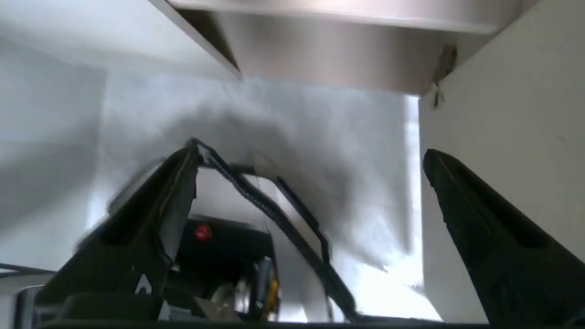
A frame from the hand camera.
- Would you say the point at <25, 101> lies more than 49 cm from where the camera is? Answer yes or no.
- yes
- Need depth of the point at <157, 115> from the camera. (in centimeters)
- ~81.7 cm
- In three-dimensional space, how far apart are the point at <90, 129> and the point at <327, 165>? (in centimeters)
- ~65.4 cm
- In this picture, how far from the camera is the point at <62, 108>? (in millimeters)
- ~720 mm
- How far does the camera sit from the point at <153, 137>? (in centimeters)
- ~82.0 cm
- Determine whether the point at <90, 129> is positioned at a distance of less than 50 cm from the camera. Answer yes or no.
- no
